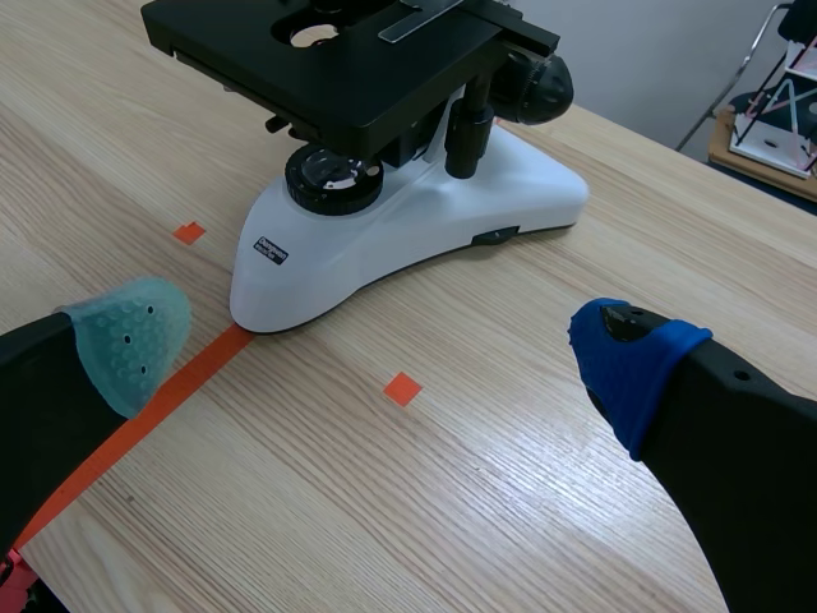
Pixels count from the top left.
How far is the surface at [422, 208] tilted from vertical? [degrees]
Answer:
43°.
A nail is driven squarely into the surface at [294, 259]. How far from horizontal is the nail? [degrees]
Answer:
66°.
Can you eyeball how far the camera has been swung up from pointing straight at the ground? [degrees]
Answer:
34°.
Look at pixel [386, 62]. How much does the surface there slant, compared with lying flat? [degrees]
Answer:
3°.
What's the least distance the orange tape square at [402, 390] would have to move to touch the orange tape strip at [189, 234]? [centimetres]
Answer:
19.6 centimetres.
